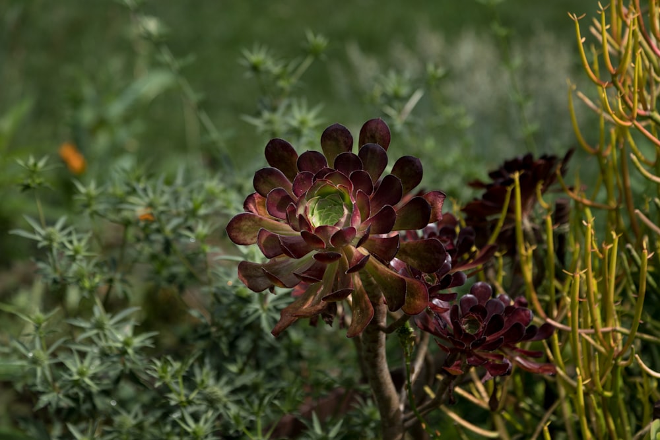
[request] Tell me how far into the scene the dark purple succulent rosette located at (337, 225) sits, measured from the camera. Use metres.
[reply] That's 0.906 metres.
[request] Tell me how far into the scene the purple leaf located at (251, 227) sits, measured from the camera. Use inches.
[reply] Around 37.2 inches.
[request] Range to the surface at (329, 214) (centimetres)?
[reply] It's about 93.6 centimetres away.
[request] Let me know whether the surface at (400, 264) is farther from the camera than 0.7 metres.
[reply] Yes.
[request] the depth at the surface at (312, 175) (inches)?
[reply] The surface at (312, 175) sits about 36.4 inches away.
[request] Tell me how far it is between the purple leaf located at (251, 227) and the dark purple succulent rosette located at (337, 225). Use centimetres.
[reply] Straight line: 8.3 centimetres.
